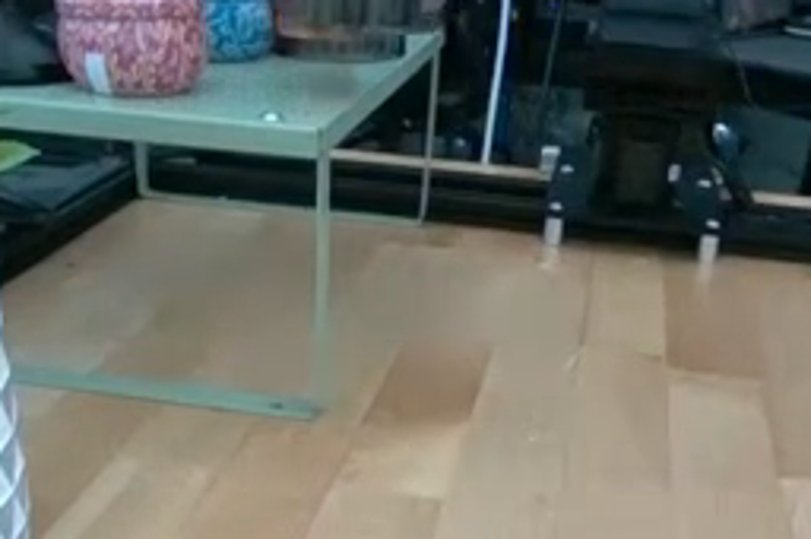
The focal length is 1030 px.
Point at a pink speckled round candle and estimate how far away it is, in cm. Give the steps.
Position in the image: (131, 26)
Opposite edges: (58, 41), (204, 41)
Size in the image = 204 − 58 = 146 px
Physical size ≈ 6.1 cm
Depth = focal length × physical size / size in the image = 1030 × 6.1 / 146 = 43.0 cm
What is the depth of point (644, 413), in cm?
48.9
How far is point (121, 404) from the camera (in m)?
0.470
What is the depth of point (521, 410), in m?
0.486
